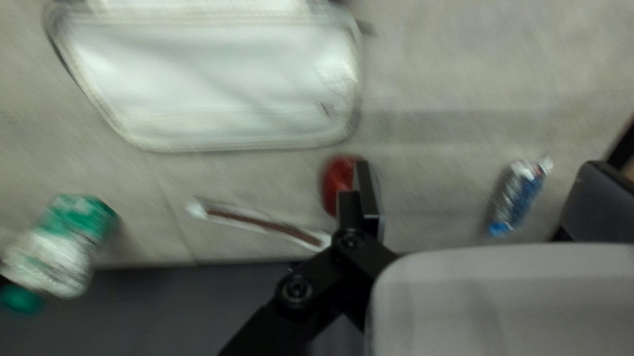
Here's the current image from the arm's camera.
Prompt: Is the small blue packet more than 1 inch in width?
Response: yes

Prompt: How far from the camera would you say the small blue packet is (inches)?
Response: roughly 18.9 inches

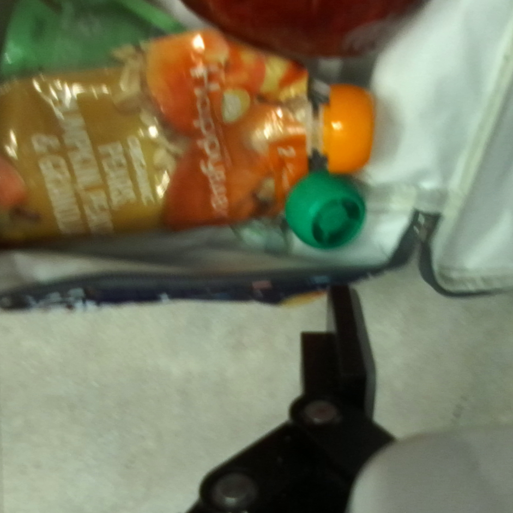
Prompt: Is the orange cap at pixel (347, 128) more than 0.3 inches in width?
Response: yes

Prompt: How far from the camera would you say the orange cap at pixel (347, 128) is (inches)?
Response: roughly 8.5 inches

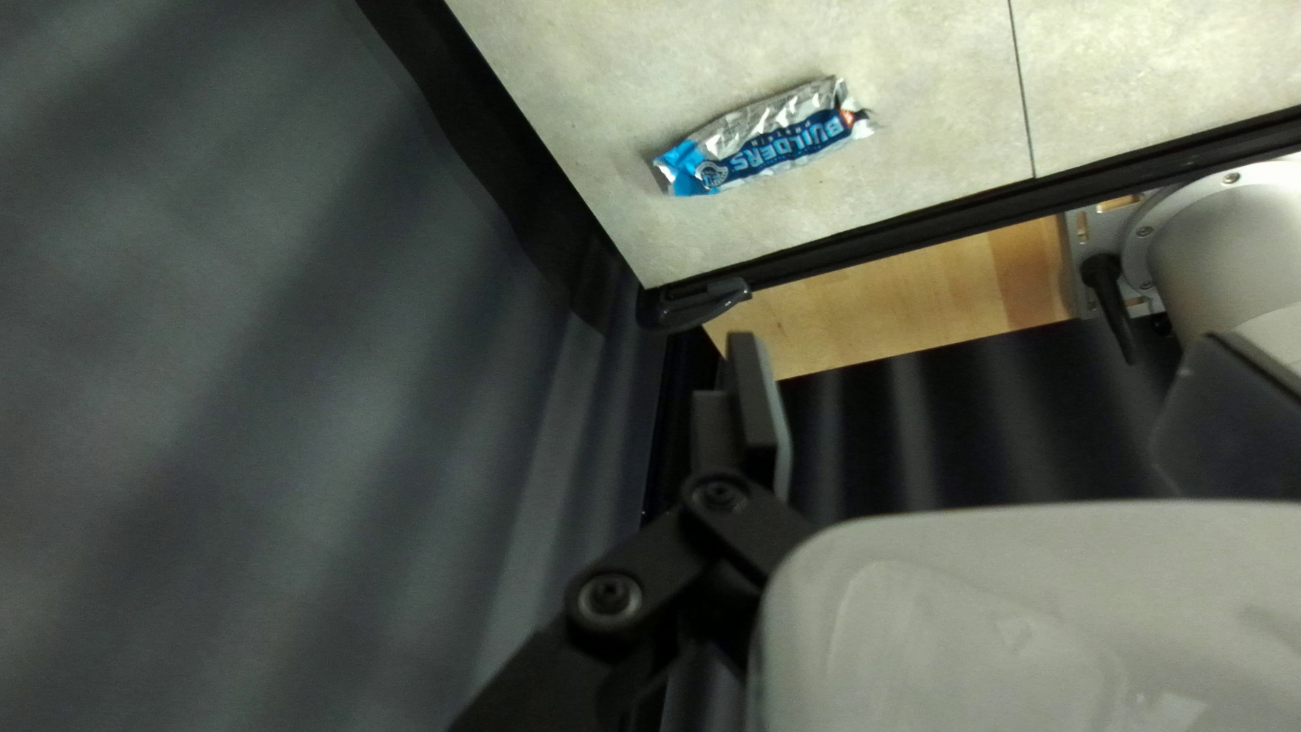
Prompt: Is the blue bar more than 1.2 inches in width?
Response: yes

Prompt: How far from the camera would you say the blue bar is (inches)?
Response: roughly 18.6 inches

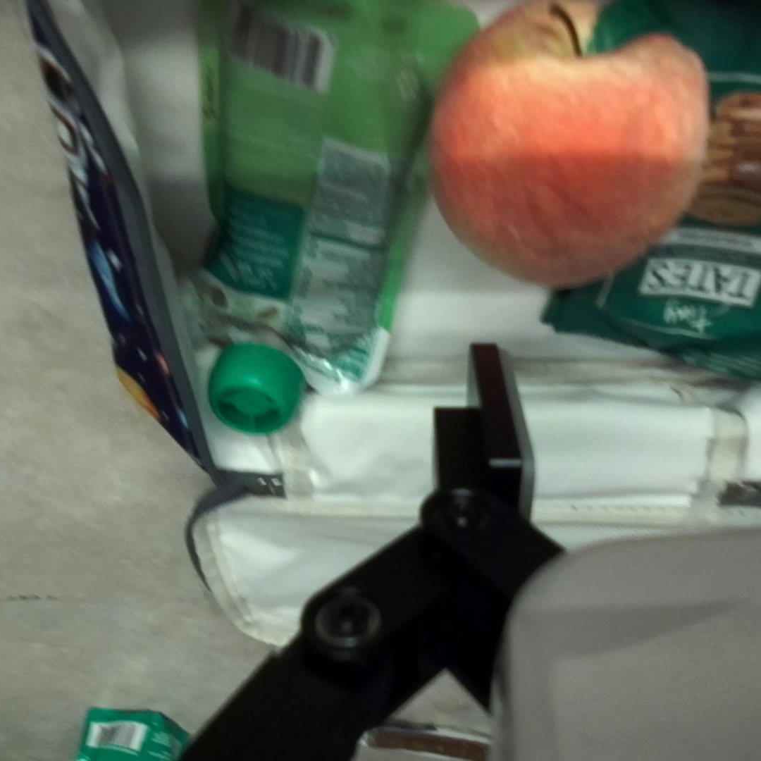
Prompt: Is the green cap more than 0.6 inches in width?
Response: yes

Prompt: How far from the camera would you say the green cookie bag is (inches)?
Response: roughly 9.3 inches

